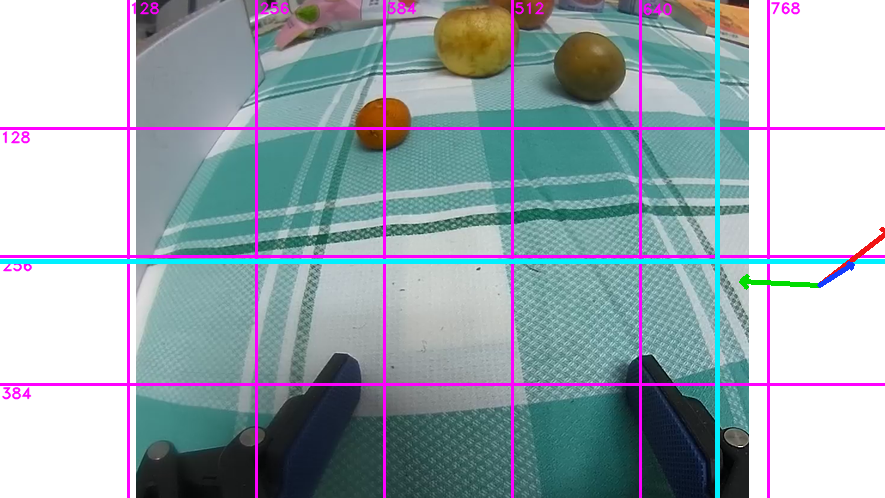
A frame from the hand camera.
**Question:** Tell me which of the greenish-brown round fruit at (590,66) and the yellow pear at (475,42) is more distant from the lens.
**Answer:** the yellow pear

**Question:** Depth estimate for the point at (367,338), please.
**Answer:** 12.5 cm

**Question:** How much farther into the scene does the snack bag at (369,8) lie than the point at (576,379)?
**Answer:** 26.0 cm

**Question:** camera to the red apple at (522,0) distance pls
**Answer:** 29.9 cm

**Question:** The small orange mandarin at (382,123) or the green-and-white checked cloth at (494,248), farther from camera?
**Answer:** the small orange mandarin

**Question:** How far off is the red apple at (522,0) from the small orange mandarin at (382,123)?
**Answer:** 23.5 cm

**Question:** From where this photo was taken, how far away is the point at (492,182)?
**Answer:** 17.1 cm

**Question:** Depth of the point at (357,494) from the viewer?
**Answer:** 9.0 cm

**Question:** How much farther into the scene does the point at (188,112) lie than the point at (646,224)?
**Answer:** 6.2 cm

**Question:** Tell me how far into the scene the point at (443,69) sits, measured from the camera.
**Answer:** 26.6 cm

